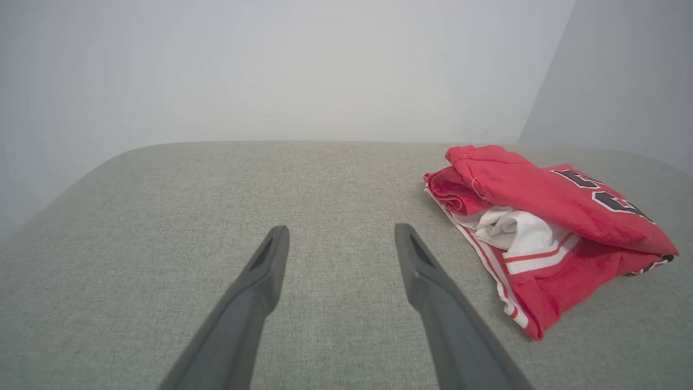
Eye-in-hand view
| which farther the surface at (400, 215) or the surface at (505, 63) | surface at (505, 63) |
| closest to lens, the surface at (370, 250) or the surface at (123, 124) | surface at (370, 250) |
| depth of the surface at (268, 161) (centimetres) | 39.6 |
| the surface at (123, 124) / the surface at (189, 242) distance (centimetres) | 54.1 |
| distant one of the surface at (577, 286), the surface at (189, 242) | surface at (189, 242) |
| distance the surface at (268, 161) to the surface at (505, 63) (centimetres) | 60.2 |
